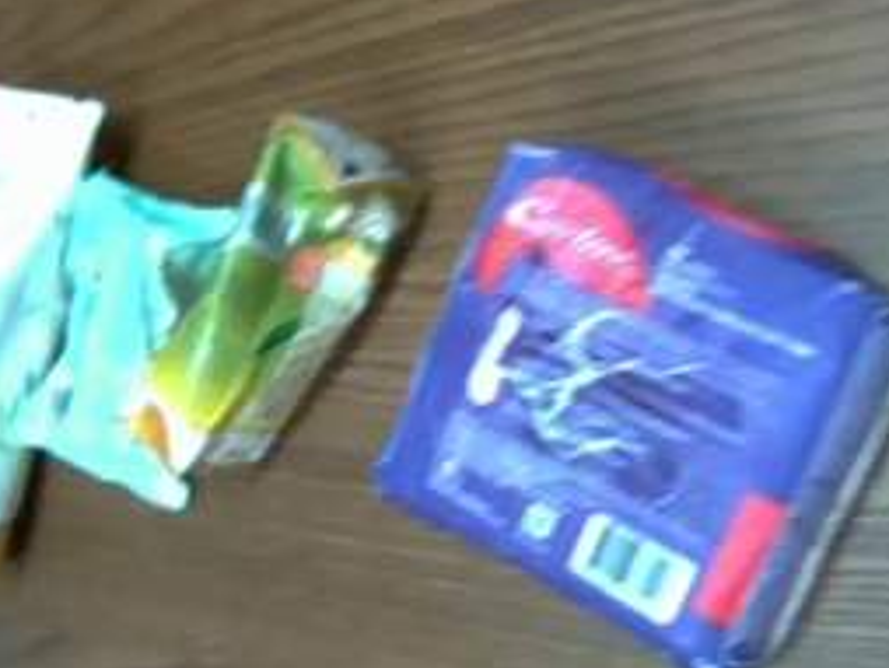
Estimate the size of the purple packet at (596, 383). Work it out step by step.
Real size ≈ 13.2 cm
Endpoints: (444, 307), (848, 509)
Size in the image = √((848 − 444)² + (509 − 307)²) = 452 px
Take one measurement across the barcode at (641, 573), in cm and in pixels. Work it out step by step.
Real size ≈ 3.3 cm
Endpoints: (579, 538), (683, 596)
Size in the image = √((683 − 579)² + (596 − 538)²) = 119 px
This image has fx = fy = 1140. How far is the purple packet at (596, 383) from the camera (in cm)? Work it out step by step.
Distance = focal length × real size ÷ size in the image = 1140 × 13.2 ÷ 452 = 33.3 cm
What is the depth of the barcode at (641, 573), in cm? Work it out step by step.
Distance = focal length × real size ÷ size in the image = 1140 × 3.3 ÷ 119 = 31.6 cm
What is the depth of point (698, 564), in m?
0.31
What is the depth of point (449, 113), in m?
0.42
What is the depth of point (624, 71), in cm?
39.2
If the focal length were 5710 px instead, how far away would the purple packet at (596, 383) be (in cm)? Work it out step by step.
Distance = focal length × real size ÷ size in the image = 5710 × 13.2 ÷ 452 = 166.8 cm
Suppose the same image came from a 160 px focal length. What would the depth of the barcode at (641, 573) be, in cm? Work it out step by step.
Distance = focal length × real size ÷ size in the image = 160 × 3.3 ÷ 119 = 4.4 cm
